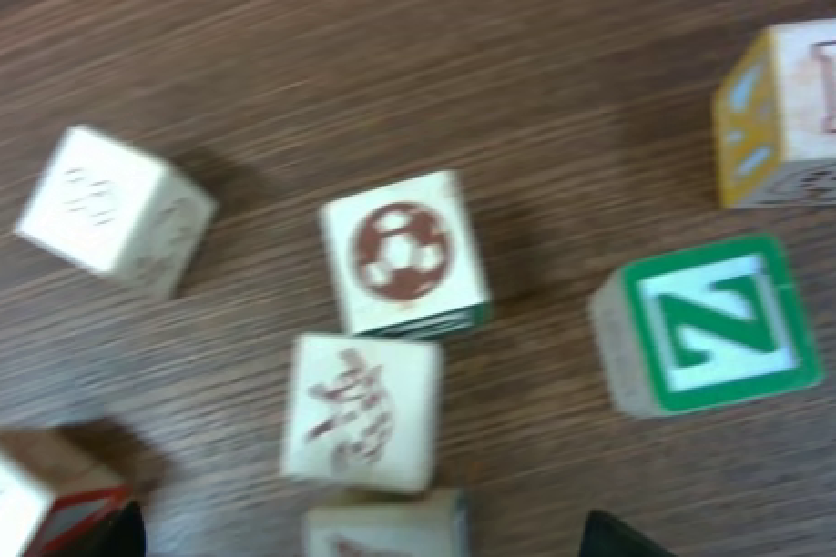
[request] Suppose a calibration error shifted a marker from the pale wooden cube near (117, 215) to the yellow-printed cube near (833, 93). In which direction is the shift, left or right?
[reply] Right
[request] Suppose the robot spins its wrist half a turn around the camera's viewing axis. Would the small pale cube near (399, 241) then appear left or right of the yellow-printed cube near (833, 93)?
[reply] Right
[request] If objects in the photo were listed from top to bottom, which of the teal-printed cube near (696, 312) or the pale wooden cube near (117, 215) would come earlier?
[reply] The pale wooden cube
